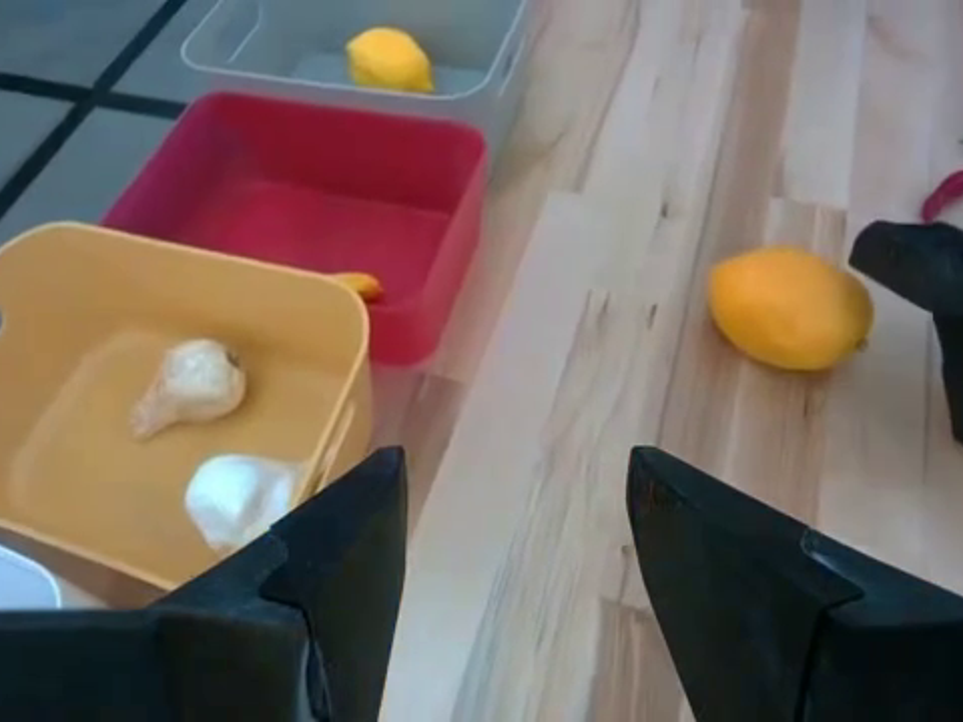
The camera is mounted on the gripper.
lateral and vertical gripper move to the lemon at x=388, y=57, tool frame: left 2.2 inches, up 4.0 inches
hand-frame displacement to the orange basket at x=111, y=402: left 8.0 inches, down 3.3 inches, forward 9.2 inches
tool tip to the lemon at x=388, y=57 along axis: 14.6 inches
